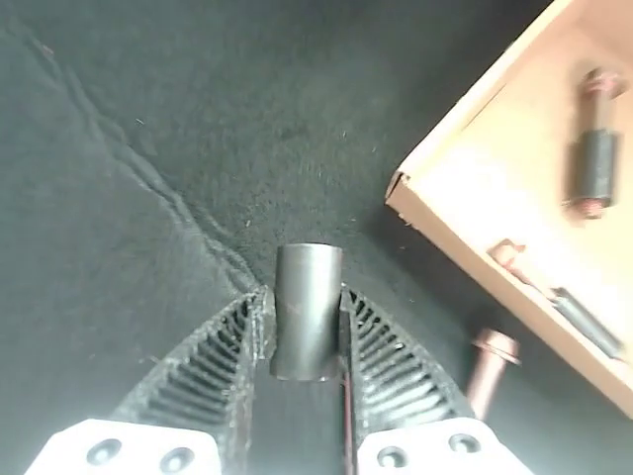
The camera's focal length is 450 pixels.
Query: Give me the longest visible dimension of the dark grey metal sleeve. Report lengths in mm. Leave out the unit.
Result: 38
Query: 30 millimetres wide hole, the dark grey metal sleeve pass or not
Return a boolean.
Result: true
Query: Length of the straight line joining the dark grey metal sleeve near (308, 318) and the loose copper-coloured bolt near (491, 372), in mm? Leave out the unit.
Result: 127
